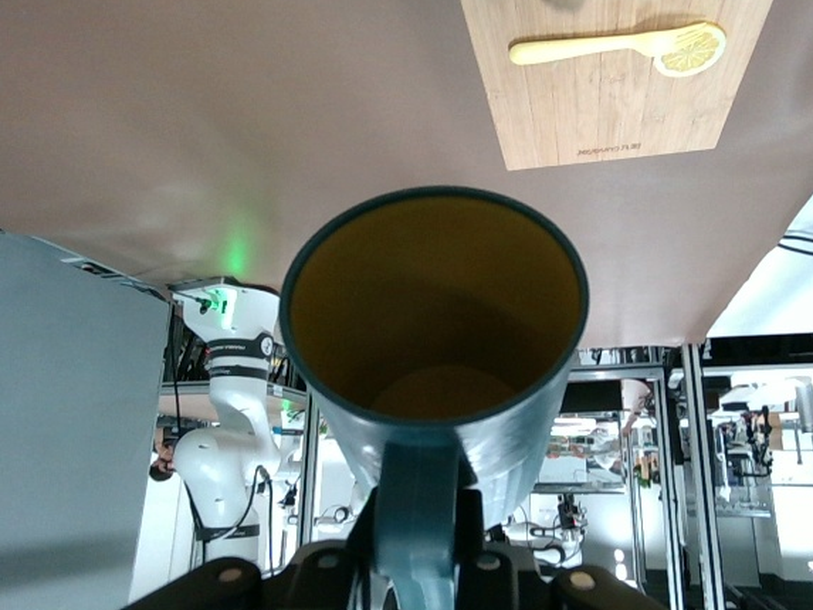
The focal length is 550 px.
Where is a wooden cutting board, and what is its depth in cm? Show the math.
Pixel: (593, 108)
Edges: (483, 77), (741, 77)
Apparent span = 741 - 483 = 258 px
True span ≈ 24.0 cm
Depth = focal length * true span / apparent span = 550 * 24.0 / 258 = 51.2 cm
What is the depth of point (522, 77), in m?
0.51
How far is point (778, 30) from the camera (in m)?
0.46
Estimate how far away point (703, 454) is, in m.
1.53
